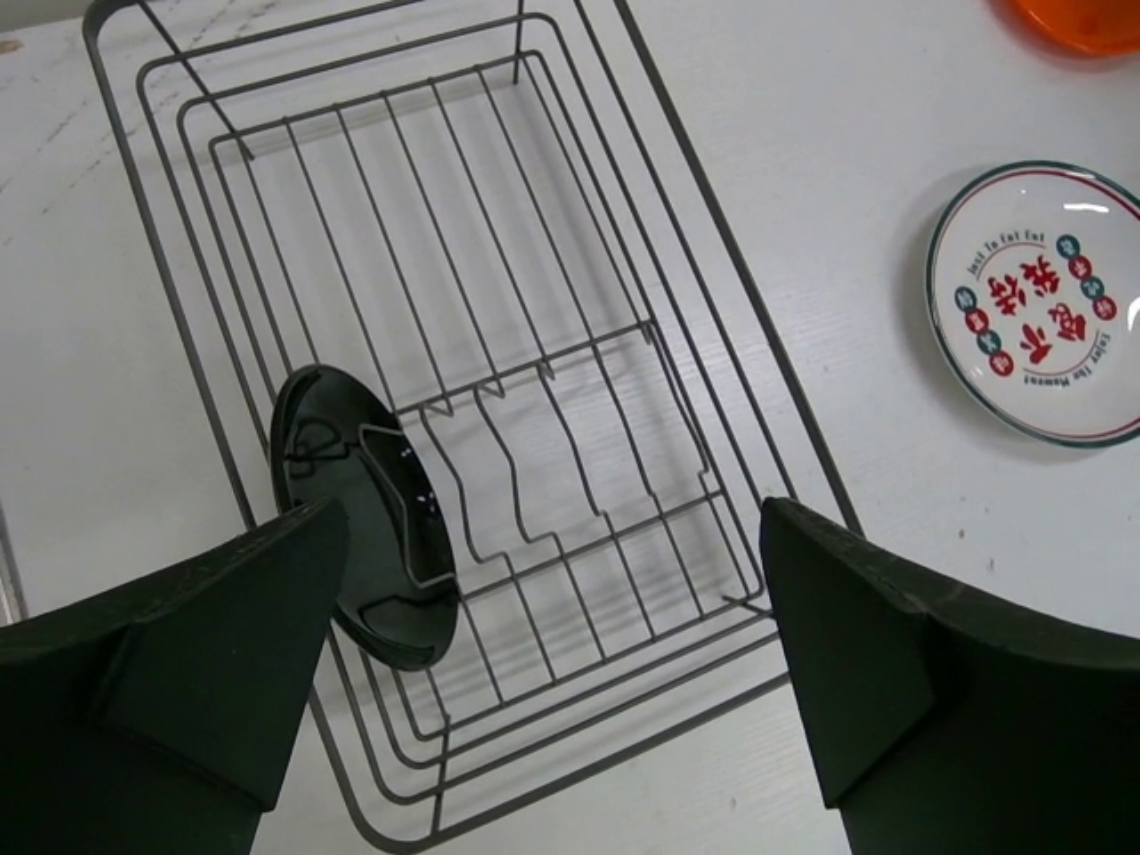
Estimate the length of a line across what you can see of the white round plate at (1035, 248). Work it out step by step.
True span ≈ 19.0 cm
Edge pixels: (1033, 162), (1033, 435)
Apparent span = 435 - 162 = 273 px
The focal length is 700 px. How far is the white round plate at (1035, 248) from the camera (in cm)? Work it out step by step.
Distance = focal length × true span / apparent span = 700 × 19.0 / 273 = 48.7 cm
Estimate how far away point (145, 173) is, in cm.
41.4
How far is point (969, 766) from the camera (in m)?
0.076
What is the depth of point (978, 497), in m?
0.449
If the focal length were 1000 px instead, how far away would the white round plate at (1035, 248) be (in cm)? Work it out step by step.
Distance = focal length × true span / apparent span = 1000 × 19.0 / 273 = 69.6 cm
